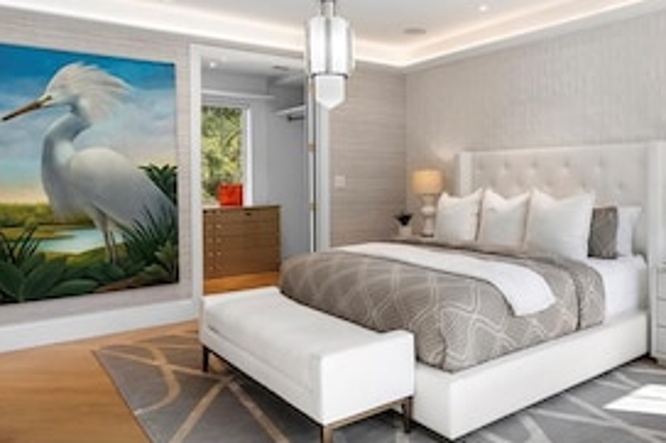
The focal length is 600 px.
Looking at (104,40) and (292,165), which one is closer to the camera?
(104,40)

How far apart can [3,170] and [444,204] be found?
3.26 m

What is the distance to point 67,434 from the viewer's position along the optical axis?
332cm

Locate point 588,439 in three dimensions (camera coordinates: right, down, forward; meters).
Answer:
(1.23, 1.02, 2.73)

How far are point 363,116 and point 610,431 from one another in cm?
423

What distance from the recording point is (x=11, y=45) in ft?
15.3

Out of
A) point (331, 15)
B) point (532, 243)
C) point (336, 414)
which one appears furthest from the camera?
point (532, 243)

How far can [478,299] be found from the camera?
9.75 ft

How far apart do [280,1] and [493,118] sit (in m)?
2.17

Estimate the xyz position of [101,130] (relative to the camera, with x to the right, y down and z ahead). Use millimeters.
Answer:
(-1691, -735, 4973)

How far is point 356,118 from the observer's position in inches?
246

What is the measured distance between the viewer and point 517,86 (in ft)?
16.7

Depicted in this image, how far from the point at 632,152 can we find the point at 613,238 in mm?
664

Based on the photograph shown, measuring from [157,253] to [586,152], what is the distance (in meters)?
3.56

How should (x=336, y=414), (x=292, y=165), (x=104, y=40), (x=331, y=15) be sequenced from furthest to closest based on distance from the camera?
1. (x=292, y=165)
2. (x=104, y=40)
3. (x=331, y=15)
4. (x=336, y=414)

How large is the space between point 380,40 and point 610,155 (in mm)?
2748

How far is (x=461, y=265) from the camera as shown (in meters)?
3.43

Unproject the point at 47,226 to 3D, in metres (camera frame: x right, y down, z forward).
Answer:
(-2.00, -0.01, 4.91)

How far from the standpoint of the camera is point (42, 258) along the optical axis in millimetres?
4917

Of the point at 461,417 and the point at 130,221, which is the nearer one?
the point at 461,417

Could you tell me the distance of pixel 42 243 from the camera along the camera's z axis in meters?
4.91

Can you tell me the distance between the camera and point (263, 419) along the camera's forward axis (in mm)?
3269

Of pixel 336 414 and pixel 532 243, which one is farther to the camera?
pixel 532 243
